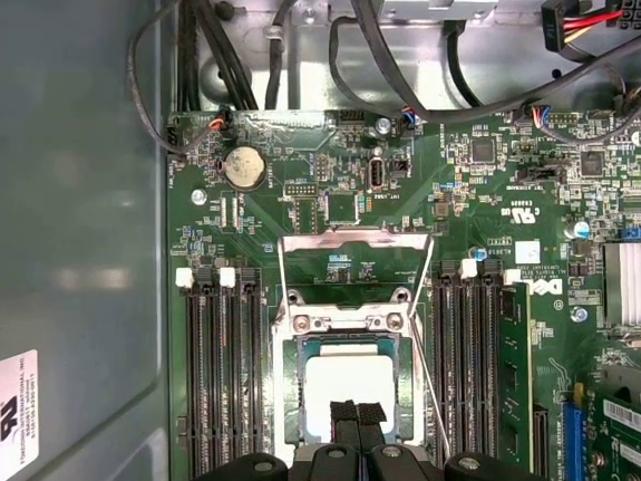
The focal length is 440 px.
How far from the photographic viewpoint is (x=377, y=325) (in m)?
0.22

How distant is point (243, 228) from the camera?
22.5cm

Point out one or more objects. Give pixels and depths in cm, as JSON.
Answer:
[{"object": "round coin battery", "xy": [243, 167], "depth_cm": 22.0}, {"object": "cover", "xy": [358, 241], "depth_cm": 22.2}, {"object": "chip", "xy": [349, 386], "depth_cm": 21.4}, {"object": "socket", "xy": [306, 391], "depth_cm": 21.4}]

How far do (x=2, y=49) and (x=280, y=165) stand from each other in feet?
0.42

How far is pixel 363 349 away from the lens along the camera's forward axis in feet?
0.71

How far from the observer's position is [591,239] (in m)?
0.23

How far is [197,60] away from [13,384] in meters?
0.19

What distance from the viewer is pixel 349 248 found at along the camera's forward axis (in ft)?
0.73

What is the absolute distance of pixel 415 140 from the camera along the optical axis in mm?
228

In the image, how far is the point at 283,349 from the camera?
0.22 meters

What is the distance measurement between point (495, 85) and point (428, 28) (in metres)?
0.05

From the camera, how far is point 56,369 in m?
0.13

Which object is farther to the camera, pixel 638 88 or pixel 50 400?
pixel 638 88

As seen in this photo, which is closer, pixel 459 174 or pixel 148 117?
pixel 148 117

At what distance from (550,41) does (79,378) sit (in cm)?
23.7

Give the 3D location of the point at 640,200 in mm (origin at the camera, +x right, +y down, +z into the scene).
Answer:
(169, -21, 227)

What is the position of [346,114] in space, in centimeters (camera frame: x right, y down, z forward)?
(1.3, -6.4, 22.4)

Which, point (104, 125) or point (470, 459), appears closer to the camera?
point (470, 459)
